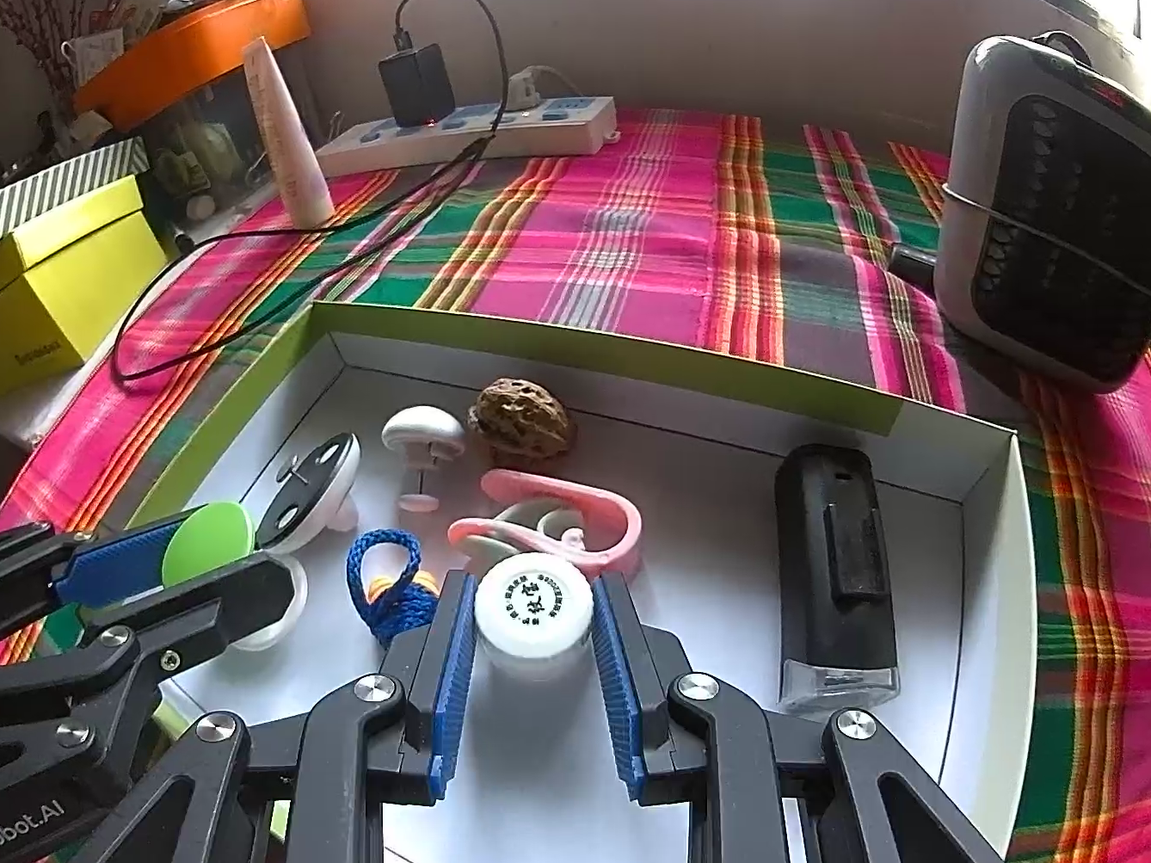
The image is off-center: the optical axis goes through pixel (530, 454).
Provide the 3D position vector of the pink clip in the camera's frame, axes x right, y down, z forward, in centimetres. (2.0, 1.4, 13.0)
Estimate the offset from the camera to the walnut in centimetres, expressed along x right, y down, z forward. (-0.1, -0.8, 14.1)
